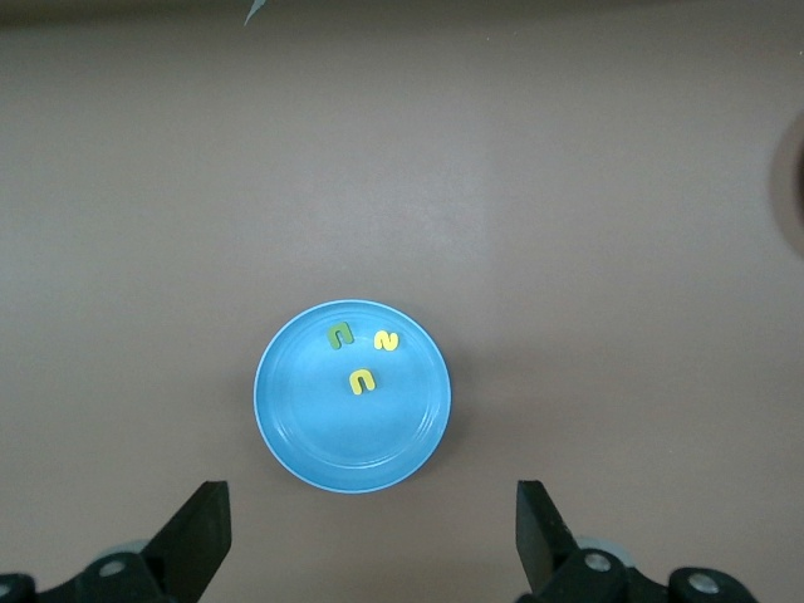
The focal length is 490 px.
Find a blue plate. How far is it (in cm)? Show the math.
Position in the image: (353, 405)
Edges: (254, 396), (450, 396)
Apparent span = 450 - 254 = 196 px
True span ≈ 19.8 cm
Distance from the camera = focal length * true span / apparent span = 490 * 19.8 / 196 = 49.5 cm
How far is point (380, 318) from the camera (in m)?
0.503
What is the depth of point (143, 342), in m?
0.509
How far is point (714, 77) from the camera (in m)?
0.505
